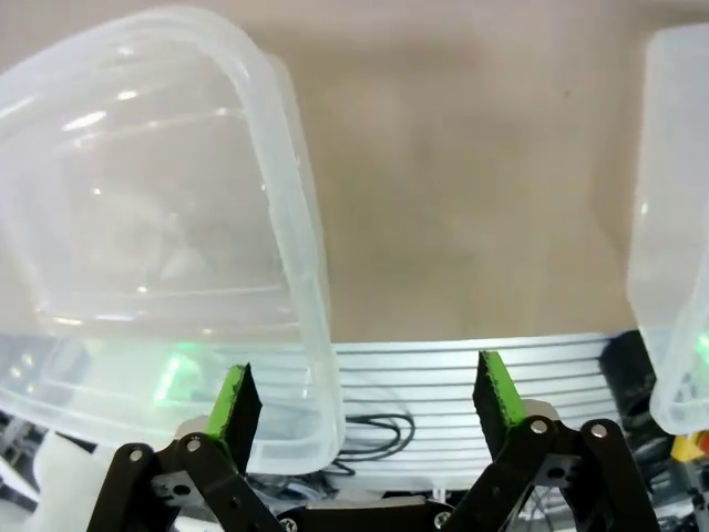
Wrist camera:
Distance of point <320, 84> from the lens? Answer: approx. 17.8 cm
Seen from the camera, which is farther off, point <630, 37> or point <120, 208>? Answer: point <120, 208>
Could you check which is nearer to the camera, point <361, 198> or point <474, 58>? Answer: point <474, 58>
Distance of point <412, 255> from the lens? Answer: approx. 22.4 cm
